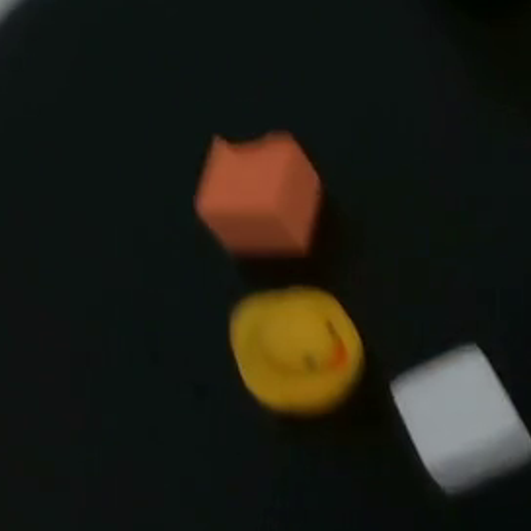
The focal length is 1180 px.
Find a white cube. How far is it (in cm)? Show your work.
Location: (461, 420)
Edge pixels: (431, 360), (491, 479)
Size in pixels = √((491 - 431)² + (479 - 360)²) = 133 px
Actual size ≈ 4.6 cm
Distance = focal length × actual size / size in pixels = 1180 × 4.6 / 133 = 40.8 cm
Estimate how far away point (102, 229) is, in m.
0.546
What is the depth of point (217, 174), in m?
0.495
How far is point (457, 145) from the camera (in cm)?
49.9
